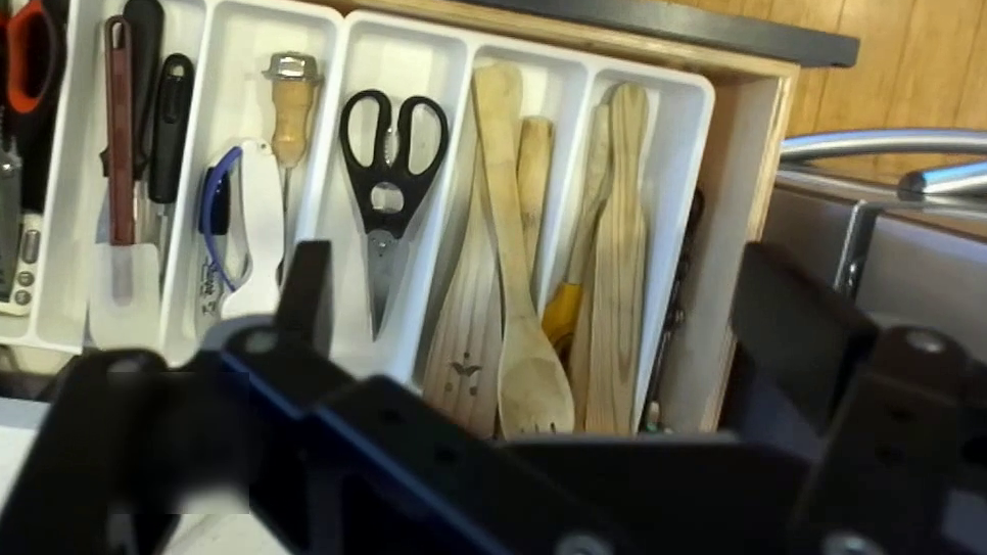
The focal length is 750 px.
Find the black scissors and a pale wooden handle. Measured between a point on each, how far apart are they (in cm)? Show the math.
Black scissors: at (386, 221), depth ≈ 58.4 cm
Pale wooden handle: at (290, 91), depth ≈ 55.0 cm
Gap in the image plane ≈ 12.0 cm
Depth gap = 58.4 − 55.0 = 3.4 cm
Total distance = √(gap in the image plane² + depth gap²) = √(12.0² + 3.4²) = 12.5 cm
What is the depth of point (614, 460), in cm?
9.3
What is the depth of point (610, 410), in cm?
58.4
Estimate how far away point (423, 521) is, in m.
0.078
